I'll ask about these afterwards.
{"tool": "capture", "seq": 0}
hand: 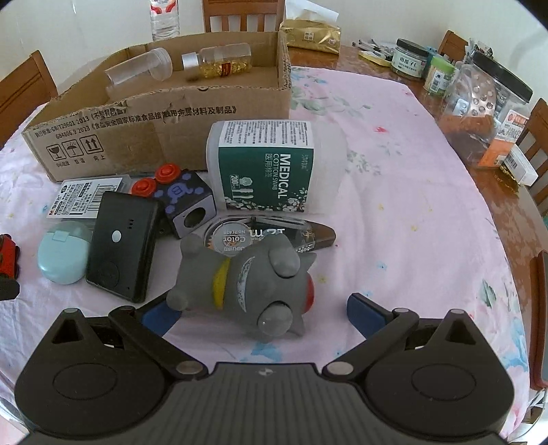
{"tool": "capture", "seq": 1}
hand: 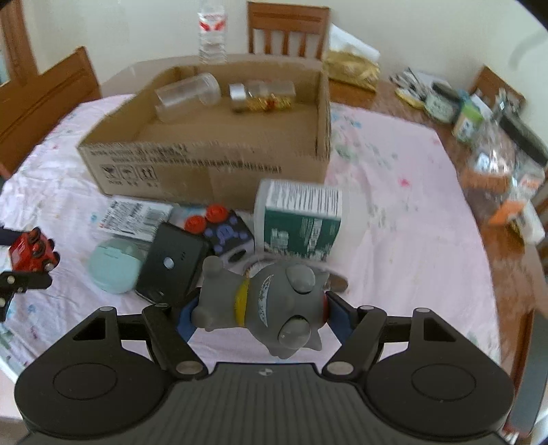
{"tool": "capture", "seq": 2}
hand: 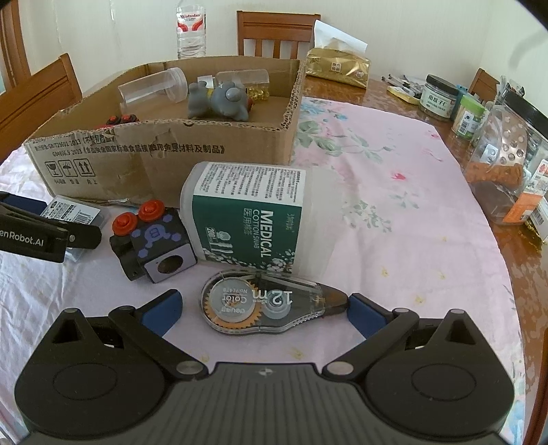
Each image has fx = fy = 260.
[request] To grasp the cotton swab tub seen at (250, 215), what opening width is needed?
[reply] 8.1 centimeters or so.
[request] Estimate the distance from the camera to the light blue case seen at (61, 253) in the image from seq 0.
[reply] About 14.0 centimeters from the camera.
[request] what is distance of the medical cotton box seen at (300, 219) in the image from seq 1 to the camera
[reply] 17.7 centimeters.
